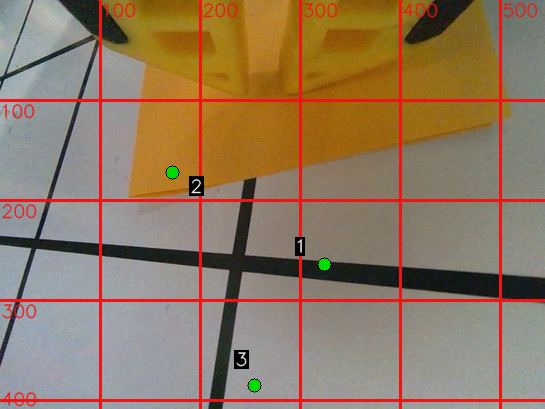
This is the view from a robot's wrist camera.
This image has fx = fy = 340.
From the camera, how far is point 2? 10.3 centimetres.
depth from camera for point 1 7.2 centimetres.
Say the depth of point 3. 7.2 centimetres.
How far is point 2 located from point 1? 5.7 centimetres.
